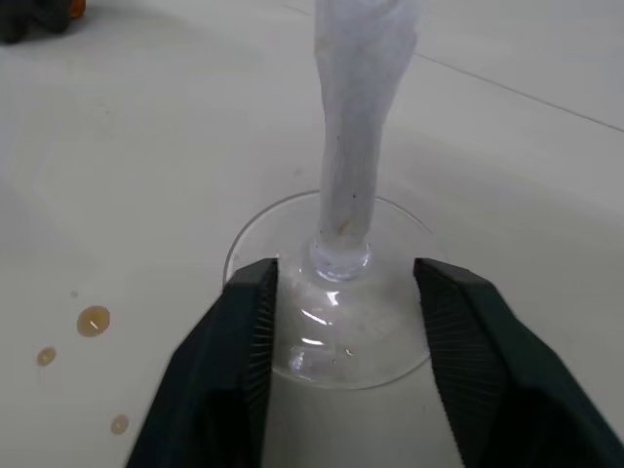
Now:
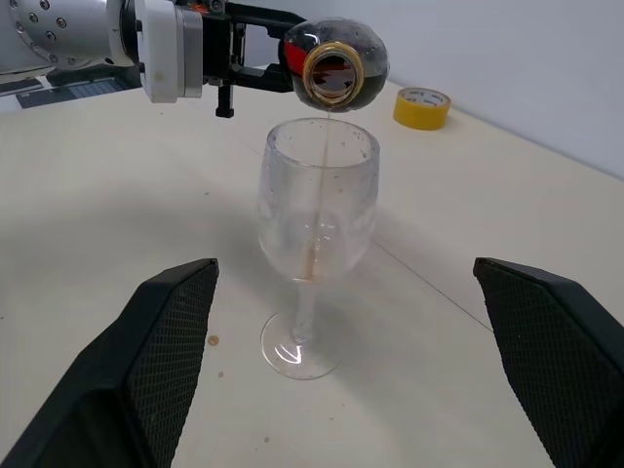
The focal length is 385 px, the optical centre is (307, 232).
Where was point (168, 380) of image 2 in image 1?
on the gripper
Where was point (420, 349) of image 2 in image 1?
[590, 242]
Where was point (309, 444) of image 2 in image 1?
out of view
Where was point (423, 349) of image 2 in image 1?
[596, 241]
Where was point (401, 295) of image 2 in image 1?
[501, 147]
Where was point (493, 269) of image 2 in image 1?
on the gripper
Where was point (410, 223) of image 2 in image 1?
[463, 39]
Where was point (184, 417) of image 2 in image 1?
on the gripper
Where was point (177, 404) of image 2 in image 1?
on the gripper
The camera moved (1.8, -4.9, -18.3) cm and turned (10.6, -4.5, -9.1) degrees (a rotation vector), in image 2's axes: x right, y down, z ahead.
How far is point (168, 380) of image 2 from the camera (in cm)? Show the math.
Match in image 1: it moves with the camera, so can't triangulate
Depth by eye ≈ 6.8 cm
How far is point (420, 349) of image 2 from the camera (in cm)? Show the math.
Match in image 1: (590, 242)
Lens distortion: small
Without the rotation = (590, 242) rotated by (-10.6, 4.5, 9.1) degrees = (639, 370)
Parallax in x = 639 − 420 = 219 px
Pixels from centre = 639 − 307 = 332 px
Depth = (focal length × move right − pixels from centre × move ahead) / parallax = (385 × 1.8 − 332 × (-18.3)) / 219 = (693 − (-6075.6)) / 219 = 6768.6 / 219 = 30.9 cm
